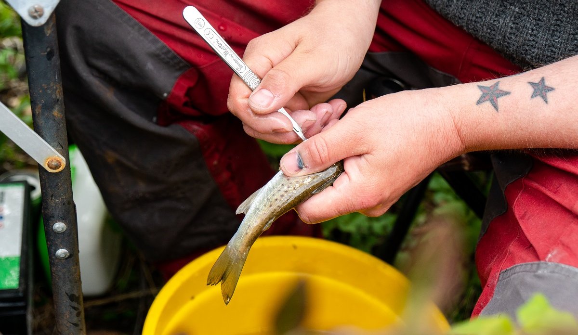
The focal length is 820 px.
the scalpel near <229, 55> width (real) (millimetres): 11
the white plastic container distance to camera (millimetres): 899
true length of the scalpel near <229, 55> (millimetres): 140
